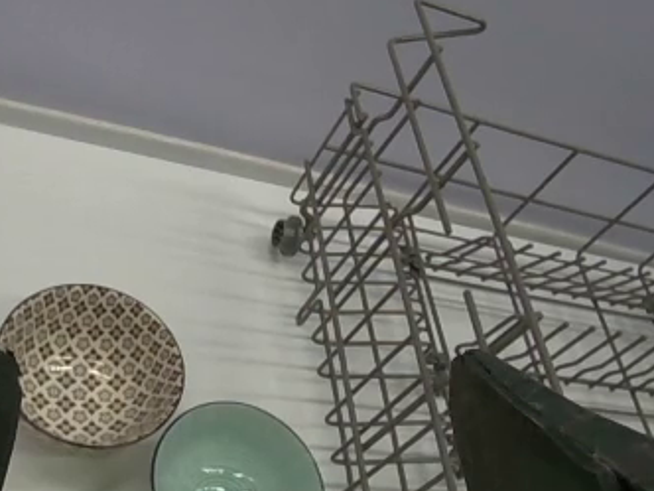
Prompt: what is distance of point (x=621, y=249) to the camera
Use a full sentence.
Response: Seen from the camera, point (x=621, y=249) lies at a depth of 877 mm.

Prompt: Report the depth value at point (x=312, y=99). Use a full sentence.
Response: Along the camera's viewing axis, point (x=312, y=99) is 703 mm out.

Prompt: which is nearer, point (x=178, y=160) or point (x=515, y=210)
Use a full sentence.
Response: Between point (x=178, y=160) and point (x=515, y=210), the one more in the foreground is point (x=178, y=160).

Prompt: Which is more close to camera, point (x=326, y=30) or point (x=434, y=239)? Use a full sentence.
Response: Of point (x=434, y=239) and point (x=326, y=30), the one nearer the lens is point (x=326, y=30).

Prompt: Estimate how far from the lens point (x=329, y=420) is. Use a full sentence.
Response: Point (x=329, y=420) is at a depth of 583 mm.

Prompt: What's the as-the-crow-flies distance from point (x=329, y=420) to point (x=434, y=239)? Use a full sentence.
Response: In the real scene, point (x=329, y=420) and point (x=434, y=239) are separated by 250 mm, point to point.

